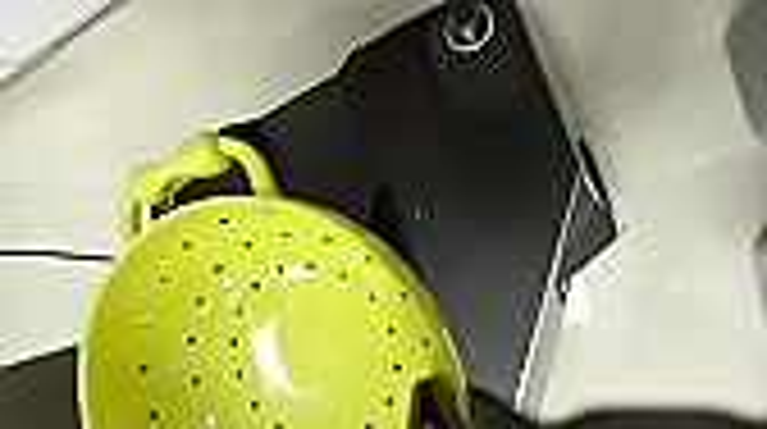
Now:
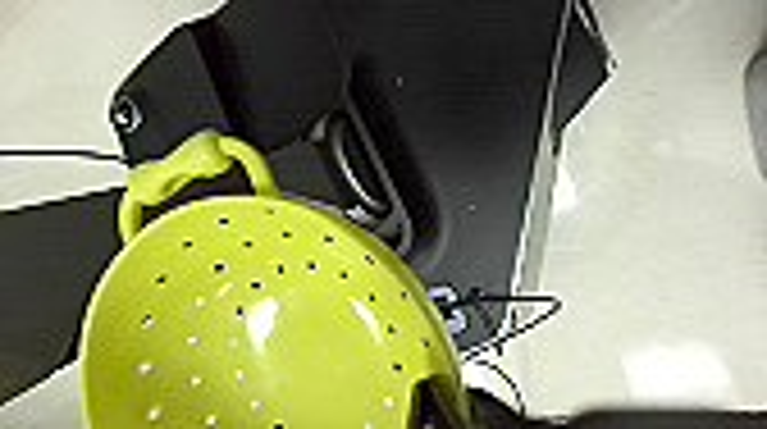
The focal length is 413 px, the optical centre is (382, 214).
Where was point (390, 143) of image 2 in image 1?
hidden
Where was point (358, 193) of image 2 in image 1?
hidden
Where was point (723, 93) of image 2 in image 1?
[735, 257]
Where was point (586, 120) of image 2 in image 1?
[598, 261]
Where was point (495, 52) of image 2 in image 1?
[510, 206]
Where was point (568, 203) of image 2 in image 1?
[575, 338]
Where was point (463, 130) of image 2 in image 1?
[473, 271]
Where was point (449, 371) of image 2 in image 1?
on the gripper
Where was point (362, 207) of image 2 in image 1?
hidden
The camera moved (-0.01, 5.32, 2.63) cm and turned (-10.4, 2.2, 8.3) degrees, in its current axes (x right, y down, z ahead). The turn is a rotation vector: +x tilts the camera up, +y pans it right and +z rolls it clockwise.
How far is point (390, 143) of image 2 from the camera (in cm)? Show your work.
Same point in image 1: hidden, so can't triangulate
Depth ≈ 44.5 cm
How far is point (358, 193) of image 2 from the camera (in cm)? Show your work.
Same point in image 1: hidden, so can't triangulate
Depth ≈ 39.1 cm
